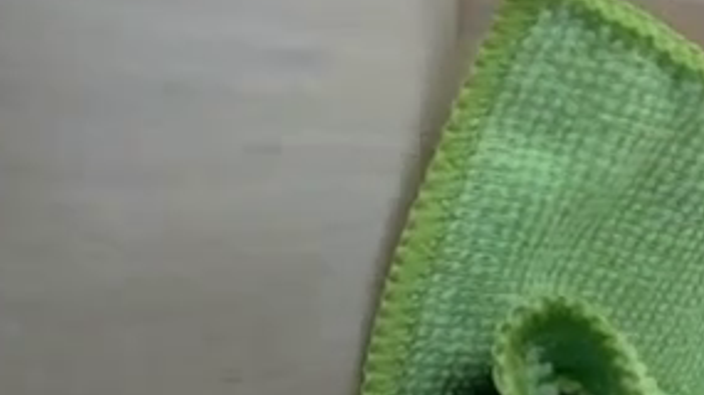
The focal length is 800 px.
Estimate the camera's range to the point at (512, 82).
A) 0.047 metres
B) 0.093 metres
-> B
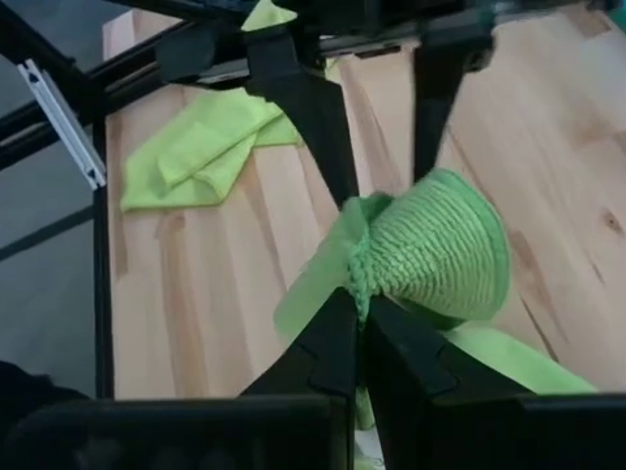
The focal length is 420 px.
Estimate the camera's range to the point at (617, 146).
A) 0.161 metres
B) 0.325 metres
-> B
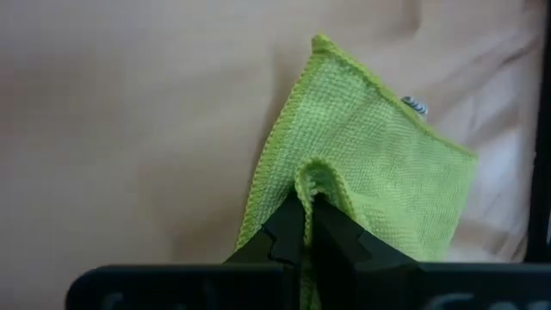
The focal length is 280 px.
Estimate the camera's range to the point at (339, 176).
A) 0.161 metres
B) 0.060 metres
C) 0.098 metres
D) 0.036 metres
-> C
